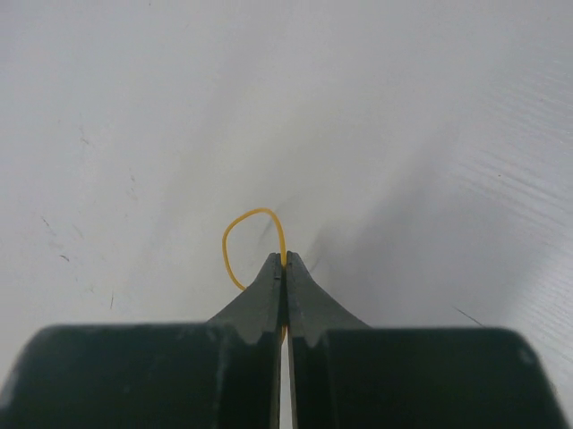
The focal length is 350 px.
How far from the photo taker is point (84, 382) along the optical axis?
0.03 m

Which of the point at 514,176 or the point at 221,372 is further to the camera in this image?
the point at 514,176

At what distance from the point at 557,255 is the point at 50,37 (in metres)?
0.41

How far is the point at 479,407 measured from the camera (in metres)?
0.03

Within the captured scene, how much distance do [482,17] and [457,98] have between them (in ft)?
0.12

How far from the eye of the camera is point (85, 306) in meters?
0.28

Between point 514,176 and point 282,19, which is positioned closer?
point 514,176

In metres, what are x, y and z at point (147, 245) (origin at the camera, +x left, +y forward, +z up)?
(0.101, 0.251, -0.019)

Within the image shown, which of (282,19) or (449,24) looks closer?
(449,24)

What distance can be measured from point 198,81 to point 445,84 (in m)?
0.15

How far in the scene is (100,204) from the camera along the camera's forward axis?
0.28 m

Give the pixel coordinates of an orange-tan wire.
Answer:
(225, 239)

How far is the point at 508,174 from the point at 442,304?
0.213 ft

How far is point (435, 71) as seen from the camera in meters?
0.17

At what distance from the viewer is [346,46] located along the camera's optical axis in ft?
0.61

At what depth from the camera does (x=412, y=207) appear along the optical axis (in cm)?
16.9

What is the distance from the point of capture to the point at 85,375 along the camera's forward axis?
3.1 centimetres

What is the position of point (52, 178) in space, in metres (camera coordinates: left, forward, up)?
(0.209, 0.307, 0.037)
